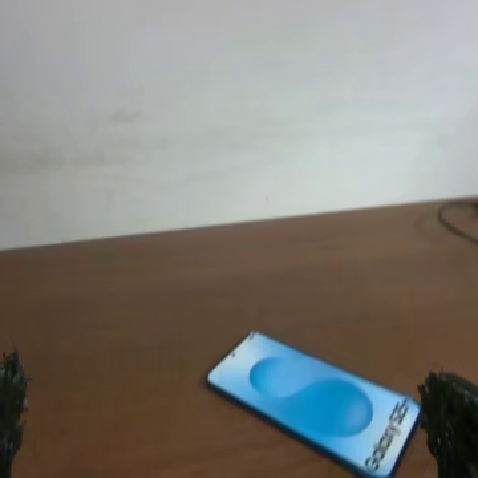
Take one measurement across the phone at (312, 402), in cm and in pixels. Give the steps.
Physical size ≈ 15.8 cm
Endpoints: (222, 362), (406, 445)
Size in pixels = √((406 - 222)² + (445 - 362)²) = 202 px
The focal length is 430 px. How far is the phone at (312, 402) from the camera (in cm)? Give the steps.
Distance from the camera = focal length × physical size / size in pixels = 430 × 15.8 / 202 = 33.6 cm
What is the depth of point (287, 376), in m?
0.362
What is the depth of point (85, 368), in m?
0.393
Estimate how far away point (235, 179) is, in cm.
62.6
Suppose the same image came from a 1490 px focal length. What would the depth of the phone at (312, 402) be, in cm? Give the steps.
Distance from the camera = focal length × physical size / size in pixels = 1490 × 15.8 / 202 = 116.5 cm
